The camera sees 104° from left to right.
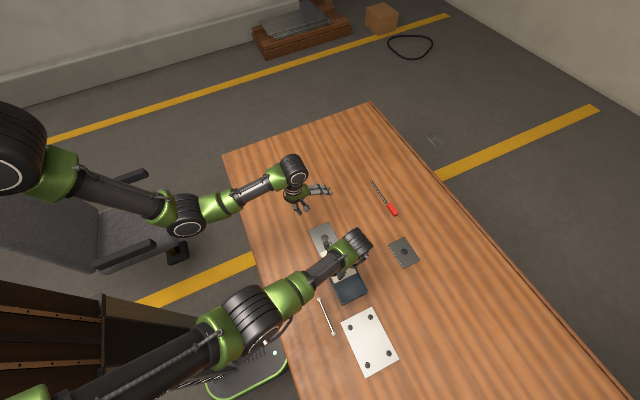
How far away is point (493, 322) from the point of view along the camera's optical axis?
0.87 m

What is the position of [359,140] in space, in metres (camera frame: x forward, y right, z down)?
(1.333, 0.209, -0.315)

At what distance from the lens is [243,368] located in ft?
4.42

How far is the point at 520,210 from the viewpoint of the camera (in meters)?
1.99

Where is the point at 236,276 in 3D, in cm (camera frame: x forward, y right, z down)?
(186.0, -61.7, 56.5)

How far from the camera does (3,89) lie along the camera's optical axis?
2.84 metres

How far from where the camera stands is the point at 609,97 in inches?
100.42

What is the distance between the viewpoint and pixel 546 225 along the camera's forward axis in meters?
1.91

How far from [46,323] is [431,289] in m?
1.07

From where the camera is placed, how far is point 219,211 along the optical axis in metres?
0.73

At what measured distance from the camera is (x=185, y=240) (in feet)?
6.67

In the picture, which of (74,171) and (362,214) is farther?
(362,214)

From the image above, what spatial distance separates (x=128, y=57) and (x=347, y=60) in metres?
2.69

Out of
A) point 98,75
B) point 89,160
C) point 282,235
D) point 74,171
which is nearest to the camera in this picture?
point 74,171

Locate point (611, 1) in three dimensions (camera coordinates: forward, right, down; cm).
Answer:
(229.3, 265.4, -180.7)

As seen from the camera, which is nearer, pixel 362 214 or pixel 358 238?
pixel 358 238

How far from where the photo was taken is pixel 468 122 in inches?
98.56

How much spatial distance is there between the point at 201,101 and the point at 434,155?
8.573 ft

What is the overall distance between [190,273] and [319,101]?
83.32 inches

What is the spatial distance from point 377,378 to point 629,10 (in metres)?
3.67

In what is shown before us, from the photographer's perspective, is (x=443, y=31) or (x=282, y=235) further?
(x=443, y=31)

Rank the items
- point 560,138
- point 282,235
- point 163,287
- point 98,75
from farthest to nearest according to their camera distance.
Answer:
1. point 98,75
2. point 560,138
3. point 163,287
4. point 282,235

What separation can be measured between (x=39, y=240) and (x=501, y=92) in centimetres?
378.7
